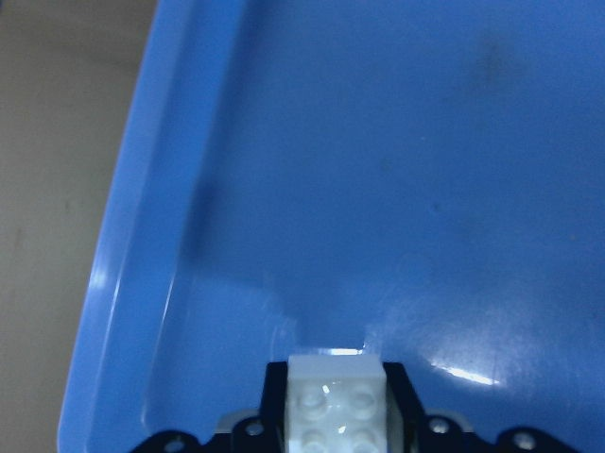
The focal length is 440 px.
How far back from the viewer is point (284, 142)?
0.20m

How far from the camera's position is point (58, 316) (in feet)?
0.72

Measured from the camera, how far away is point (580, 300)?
0.20m

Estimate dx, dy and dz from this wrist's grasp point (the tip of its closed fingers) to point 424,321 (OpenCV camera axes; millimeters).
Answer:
(43, -14, 43)

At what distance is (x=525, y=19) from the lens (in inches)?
7.46

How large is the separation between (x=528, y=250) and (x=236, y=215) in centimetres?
13.4

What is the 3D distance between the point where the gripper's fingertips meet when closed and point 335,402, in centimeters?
2.1

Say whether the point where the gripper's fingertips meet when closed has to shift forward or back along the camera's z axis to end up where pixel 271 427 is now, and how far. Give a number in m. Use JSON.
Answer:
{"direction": "back", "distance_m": 0.046}

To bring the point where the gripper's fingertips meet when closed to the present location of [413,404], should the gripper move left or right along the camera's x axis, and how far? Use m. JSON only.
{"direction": "right", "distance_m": 0.019}

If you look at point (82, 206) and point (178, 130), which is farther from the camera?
point (82, 206)

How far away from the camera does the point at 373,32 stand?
0.640ft

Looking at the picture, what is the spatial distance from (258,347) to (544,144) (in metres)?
0.16

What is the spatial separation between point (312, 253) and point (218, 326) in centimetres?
5.8

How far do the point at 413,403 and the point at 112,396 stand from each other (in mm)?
138

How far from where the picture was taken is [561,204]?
19.4 cm

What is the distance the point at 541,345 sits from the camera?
0.20m

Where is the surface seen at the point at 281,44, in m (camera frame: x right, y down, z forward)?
(-0.011, -0.083, 0.199)

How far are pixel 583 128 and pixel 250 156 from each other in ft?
0.49

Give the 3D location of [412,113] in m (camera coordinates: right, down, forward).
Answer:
(0.048, -0.051, 0.196)

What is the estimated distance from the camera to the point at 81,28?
20.6 cm

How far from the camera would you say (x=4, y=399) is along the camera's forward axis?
226 mm

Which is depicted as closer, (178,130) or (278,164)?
(178,130)

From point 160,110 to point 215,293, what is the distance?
0.286ft

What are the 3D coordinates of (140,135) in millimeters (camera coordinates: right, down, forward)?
(-65, -37, 172)
